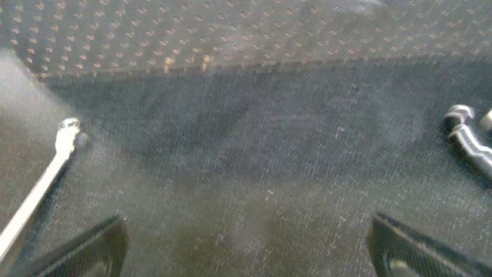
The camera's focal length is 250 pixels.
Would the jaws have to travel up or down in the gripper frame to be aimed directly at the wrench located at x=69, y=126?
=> Go down.
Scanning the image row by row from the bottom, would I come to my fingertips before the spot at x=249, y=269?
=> No.
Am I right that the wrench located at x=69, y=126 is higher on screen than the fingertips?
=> Yes.
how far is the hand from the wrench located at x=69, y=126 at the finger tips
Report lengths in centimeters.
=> Around 30.8 centimetres, I'd say.
